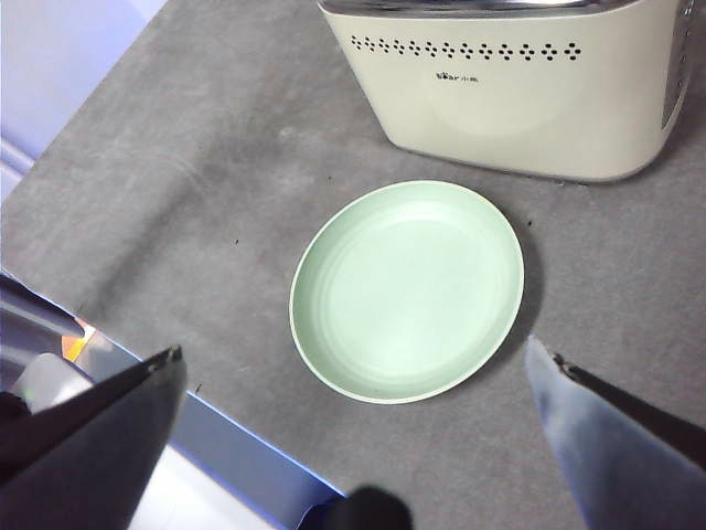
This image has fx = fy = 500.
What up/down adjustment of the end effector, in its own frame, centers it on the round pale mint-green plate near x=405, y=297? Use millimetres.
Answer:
Down 104 mm.
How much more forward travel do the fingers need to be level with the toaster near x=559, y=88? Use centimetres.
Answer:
21.9 cm.
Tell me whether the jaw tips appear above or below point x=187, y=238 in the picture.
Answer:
Below.
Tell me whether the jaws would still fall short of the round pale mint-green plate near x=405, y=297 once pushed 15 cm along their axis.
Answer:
Yes.
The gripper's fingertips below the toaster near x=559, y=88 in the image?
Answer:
Yes.
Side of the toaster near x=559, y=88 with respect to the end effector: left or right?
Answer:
Right.
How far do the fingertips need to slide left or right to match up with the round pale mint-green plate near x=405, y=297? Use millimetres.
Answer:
Right 37 mm.
